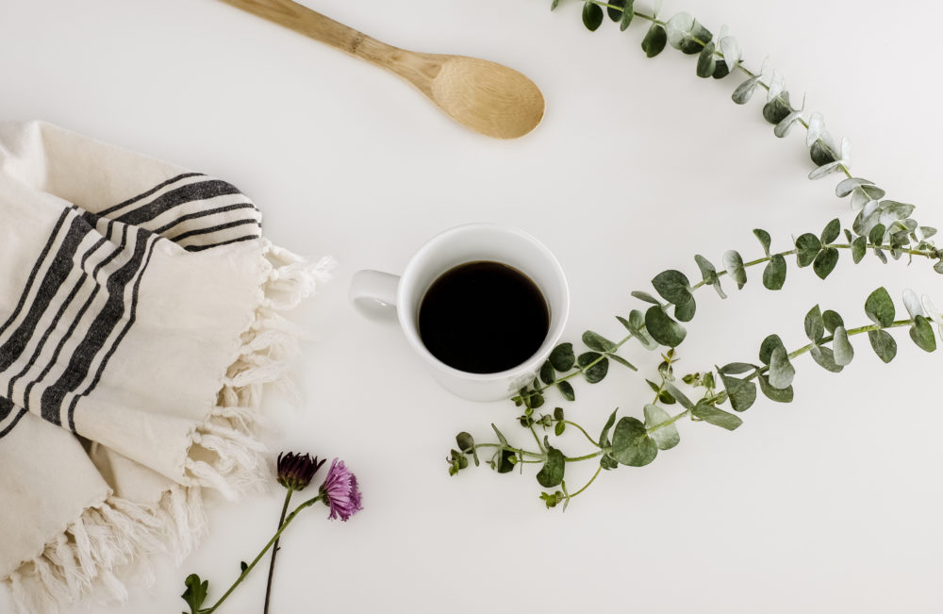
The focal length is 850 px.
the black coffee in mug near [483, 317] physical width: 73 millimetres
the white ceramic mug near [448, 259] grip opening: 90 millimetres
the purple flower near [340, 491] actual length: 36 millimetres
